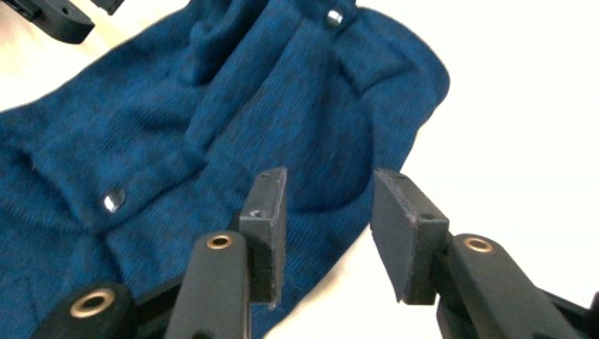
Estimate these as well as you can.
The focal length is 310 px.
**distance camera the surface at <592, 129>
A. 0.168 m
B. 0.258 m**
A

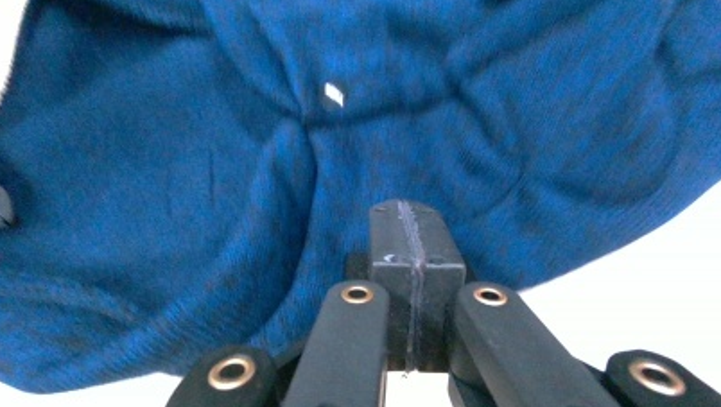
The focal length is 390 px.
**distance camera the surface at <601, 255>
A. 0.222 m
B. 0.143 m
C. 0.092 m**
B

